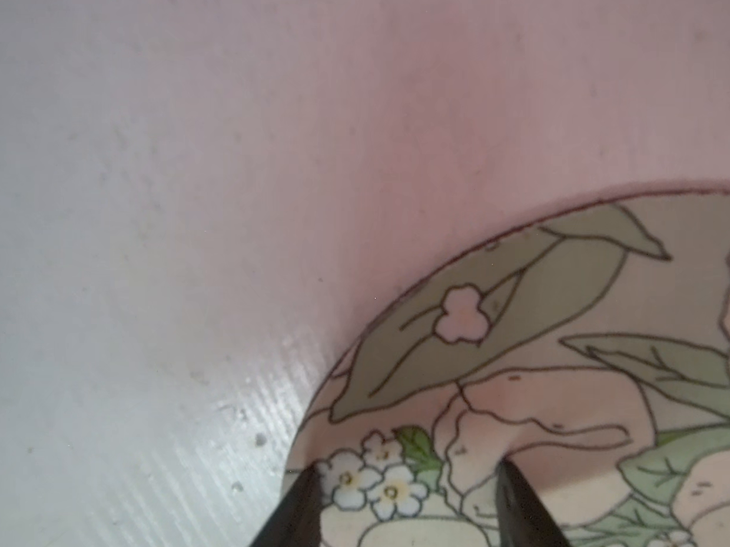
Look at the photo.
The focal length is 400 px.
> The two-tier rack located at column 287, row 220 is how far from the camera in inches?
Not visible
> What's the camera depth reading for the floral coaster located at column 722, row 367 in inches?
Approx. 3.0 inches
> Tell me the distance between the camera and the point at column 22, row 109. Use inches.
Approx. 3.1 inches
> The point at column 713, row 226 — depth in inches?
Approx. 2.6 inches
